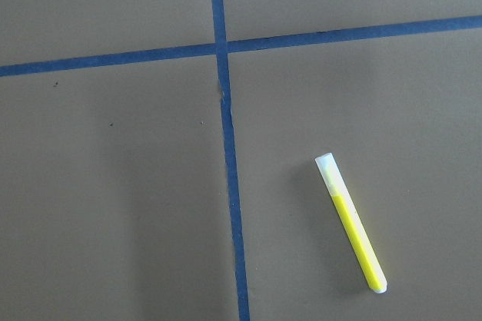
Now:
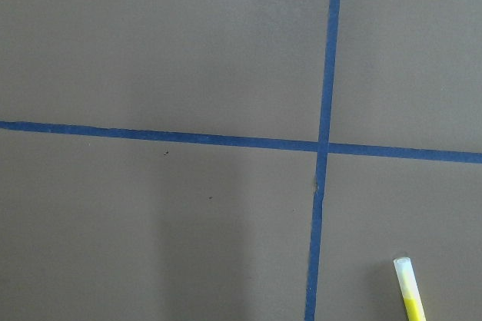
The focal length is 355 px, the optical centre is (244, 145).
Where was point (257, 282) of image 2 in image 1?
[176, 207]
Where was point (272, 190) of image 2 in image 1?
[175, 104]
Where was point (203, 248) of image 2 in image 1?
[113, 180]
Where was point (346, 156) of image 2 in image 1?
[248, 53]
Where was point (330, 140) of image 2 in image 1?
[228, 39]
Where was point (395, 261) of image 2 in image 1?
[316, 158]
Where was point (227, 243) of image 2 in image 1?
[138, 170]
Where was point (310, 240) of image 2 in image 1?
[225, 152]
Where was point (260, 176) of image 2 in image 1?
[159, 91]
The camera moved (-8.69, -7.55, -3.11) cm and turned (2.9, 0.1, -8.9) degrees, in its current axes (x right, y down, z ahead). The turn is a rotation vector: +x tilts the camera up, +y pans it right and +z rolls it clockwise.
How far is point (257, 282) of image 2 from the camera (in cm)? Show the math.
Same point in image 1: (176, 207)
Lens distortion: small
With the camera's turn undone = (176, 207) rotated by (-2.9, -0.1, 8.9) degrees = (164, 214)
Disparity in x = 164 - 257 = -93 px
Pixels from centre = 164 - 244 = -80 px
Depth = (focal length * move right - pixels from centre * move ahead) / disparity = (355 * (-8.69) - (-80) * (-3.11)) / (-93) = (-3084.95 - 248.8) / (-93) = -3333.75 / (-93) = 35.8 cm
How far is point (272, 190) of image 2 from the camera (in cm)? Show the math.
Same point in image 1: (175, 104)
Lens distortion: small
With the camera's turn undone = (175, 104) rotated by (-2.9, -0.1, 8.9) degrees = (180, 112)
Disparity in x = 180 - 272 = -92 px
Pixels from centre = 180 - 244 = -64 px
Depth = (focal length * move right - pixels from centre * move ahead) / disparity = (355 * (-8.69) - (-64) * (-3.11)) / (-92) = (-3084.95 - 199.04) / (-92) = -3283.99 / (-92) = 35.7 cm
